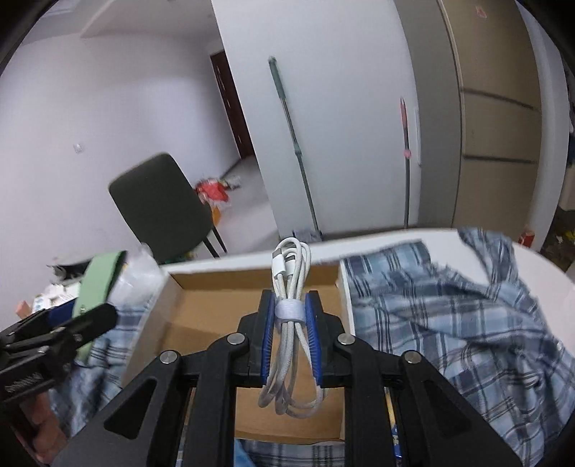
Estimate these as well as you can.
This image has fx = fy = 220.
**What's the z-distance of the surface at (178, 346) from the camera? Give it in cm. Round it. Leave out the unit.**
23

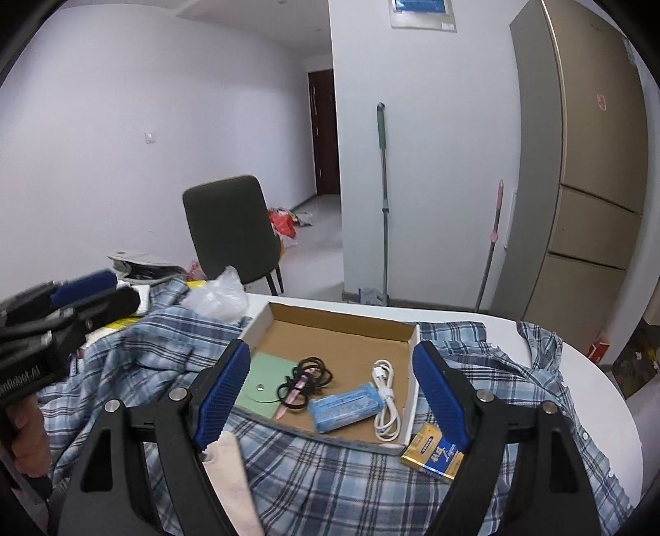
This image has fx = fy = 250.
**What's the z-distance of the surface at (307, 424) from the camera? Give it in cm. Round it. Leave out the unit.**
27

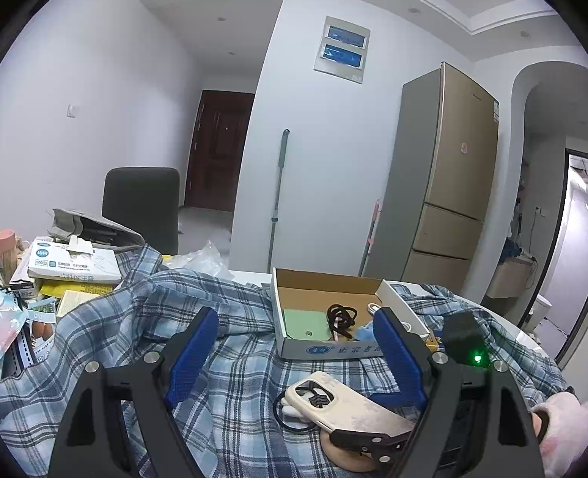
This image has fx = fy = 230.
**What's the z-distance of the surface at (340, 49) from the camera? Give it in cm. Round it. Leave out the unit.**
115

